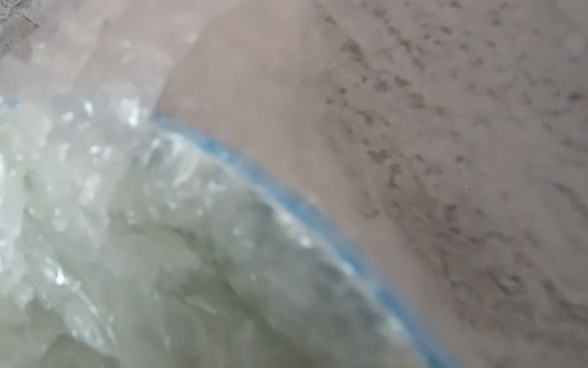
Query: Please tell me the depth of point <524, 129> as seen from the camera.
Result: 4.1 in
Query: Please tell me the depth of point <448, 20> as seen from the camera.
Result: 4.2 in
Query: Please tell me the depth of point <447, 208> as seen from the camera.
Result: 4.3 in
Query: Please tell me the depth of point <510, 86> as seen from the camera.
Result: 4.1 in
